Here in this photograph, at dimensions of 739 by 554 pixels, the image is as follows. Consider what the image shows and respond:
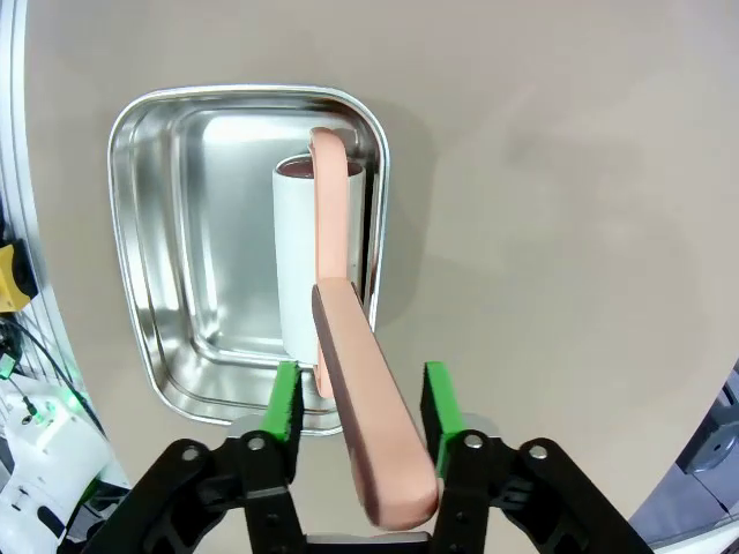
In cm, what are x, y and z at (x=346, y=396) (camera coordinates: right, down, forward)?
(-0.7, 3.3, 12.2)

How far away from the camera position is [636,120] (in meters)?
0.200

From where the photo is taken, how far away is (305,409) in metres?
0.241

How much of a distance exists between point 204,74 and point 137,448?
331mm

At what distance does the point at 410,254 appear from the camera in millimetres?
243

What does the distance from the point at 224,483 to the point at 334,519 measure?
338 millimetres

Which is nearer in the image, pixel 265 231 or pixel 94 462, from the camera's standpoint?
pixel 265 231

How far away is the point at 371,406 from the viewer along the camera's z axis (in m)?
0.116

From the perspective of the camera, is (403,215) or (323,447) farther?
(323,447)

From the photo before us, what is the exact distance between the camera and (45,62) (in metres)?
0.182

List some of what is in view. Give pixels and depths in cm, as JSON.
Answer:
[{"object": "lint roller", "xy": [329, 260], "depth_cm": 18.1}, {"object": "steel pan", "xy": [163, 290], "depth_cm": 22.4}]

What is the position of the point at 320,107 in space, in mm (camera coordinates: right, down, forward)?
(-26, -90, 200)

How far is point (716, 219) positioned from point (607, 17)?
16.3cm

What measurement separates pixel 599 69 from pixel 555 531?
0.740 feet

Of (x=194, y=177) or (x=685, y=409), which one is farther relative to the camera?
(x=685, y=409)

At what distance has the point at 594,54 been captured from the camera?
0.608 feet

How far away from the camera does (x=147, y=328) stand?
8.20 inches

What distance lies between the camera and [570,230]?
0.768 ft
